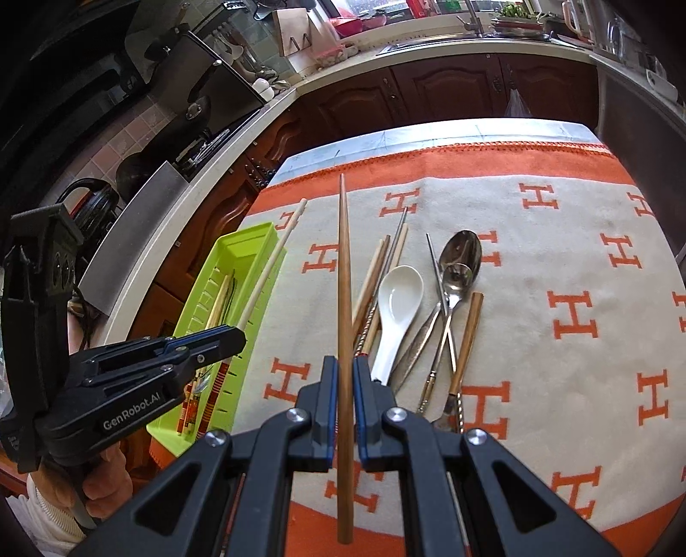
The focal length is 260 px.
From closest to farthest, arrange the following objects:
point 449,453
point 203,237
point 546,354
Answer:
point 449,453
point 546,354
point 203,237

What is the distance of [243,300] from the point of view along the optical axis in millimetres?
265

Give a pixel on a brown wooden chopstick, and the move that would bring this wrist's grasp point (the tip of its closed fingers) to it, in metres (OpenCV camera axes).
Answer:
[343,266], offset (-0.002, -0.053, 0.021)

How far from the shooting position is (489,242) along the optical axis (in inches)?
8.86

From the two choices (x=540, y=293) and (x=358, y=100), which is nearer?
(x=540, y=293)

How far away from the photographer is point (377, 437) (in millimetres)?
73

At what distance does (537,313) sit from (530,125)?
37.0cm

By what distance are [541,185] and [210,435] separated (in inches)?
14.39

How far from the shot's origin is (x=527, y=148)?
264mm

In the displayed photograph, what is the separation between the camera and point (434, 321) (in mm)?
208

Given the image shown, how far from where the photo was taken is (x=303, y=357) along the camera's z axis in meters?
0.246

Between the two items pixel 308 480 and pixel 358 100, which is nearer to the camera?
pixel 308 480

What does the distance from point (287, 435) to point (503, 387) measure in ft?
0.535

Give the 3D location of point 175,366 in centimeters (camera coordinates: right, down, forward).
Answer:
(-8.6, 3.6, 11.1)

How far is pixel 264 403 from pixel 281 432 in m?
0.187

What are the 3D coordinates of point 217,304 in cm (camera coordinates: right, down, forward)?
(-17.9, 1.4, 34.1)

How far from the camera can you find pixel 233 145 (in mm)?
531

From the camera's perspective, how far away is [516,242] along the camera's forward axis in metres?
0.212
